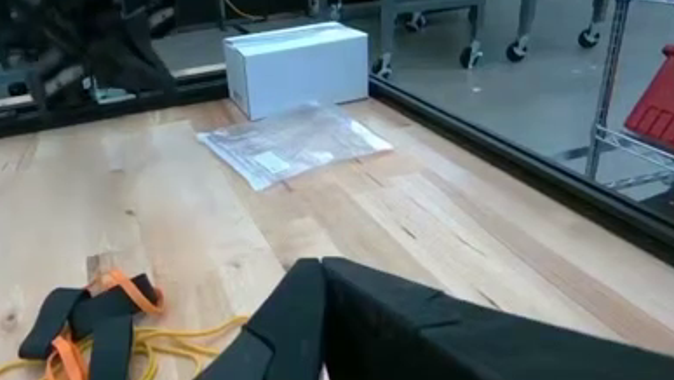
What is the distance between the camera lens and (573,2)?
4571mm

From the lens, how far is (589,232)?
16.79 inches

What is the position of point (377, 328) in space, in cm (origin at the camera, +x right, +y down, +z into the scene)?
(0.5, 1.8, 7.4)

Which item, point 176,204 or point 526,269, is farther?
point 176,204

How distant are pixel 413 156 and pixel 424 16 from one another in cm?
432.5

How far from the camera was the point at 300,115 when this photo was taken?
2.161ft

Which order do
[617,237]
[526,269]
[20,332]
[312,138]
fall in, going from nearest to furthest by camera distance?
1. [20,332]
2. [526,269]
3. [617,237]
4. [312,138]

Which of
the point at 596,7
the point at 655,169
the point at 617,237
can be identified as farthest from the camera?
the point at 596,7

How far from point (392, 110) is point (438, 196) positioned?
0.217 m

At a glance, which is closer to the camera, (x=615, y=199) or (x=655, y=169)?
(x=615, y=199)

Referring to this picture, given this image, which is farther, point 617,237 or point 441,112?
point 441,112

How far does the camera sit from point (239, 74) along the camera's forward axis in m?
0.664

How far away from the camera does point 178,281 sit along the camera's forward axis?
1.233 feet

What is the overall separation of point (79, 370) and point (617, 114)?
2.765 m

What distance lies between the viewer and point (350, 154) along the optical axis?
55.9 centimetres

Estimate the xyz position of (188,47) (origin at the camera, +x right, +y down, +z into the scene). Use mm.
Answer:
(-973, -930, 3582)

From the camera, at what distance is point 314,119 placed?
651 millimetres

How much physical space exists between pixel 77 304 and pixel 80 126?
1.315 ft

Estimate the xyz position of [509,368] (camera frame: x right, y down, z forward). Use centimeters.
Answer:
(1.5, 1.6, 5.3)

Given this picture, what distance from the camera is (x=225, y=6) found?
405.4 centimetres

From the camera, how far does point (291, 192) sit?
1.607 ft

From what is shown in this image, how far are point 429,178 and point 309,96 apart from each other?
0.747 ft

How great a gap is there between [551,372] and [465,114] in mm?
2764
